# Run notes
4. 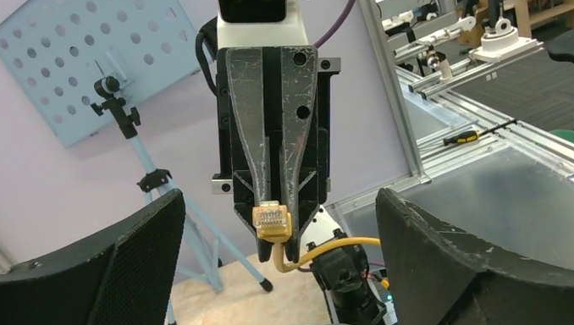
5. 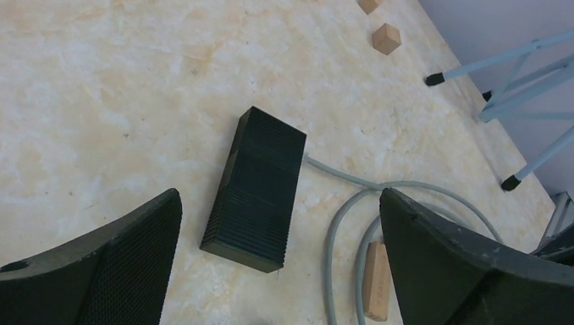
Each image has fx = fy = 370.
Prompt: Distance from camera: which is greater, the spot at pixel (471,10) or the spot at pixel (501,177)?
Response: the spot at pixel (471,10)

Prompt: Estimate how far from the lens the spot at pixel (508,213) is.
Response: approx. 59 centimeters

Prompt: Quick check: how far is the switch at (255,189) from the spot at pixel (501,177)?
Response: approx. 50 centimeters

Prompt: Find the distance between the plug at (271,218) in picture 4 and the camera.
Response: approx. 16 centimeters

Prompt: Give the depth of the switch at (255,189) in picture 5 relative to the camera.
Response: approx. 32 centimeters

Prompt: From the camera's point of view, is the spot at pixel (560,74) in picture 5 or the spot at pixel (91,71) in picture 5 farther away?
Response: the spot at pixel (560,74) in picture 5

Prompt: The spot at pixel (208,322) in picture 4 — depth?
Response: approx. 75 centimeters

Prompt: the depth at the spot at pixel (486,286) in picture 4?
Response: approx. 7 centimeters

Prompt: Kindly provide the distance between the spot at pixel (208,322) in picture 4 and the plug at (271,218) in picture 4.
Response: approx. 68 centimeters

